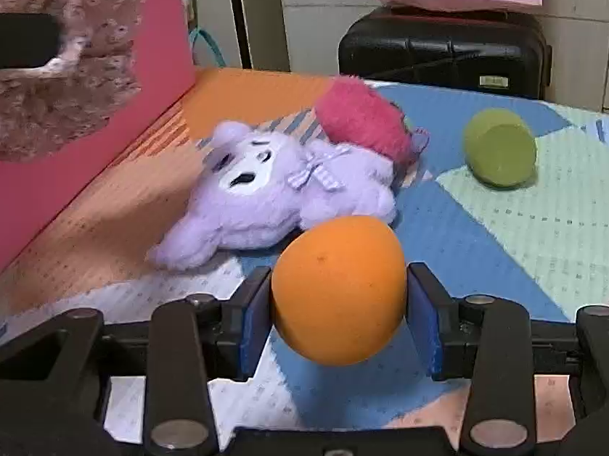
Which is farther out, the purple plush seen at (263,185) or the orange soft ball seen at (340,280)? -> purple plush
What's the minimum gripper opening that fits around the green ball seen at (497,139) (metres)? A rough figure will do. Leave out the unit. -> 0.04
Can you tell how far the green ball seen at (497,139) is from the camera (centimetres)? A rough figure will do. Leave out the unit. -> 28
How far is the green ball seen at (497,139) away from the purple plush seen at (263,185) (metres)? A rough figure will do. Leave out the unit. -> 0.13
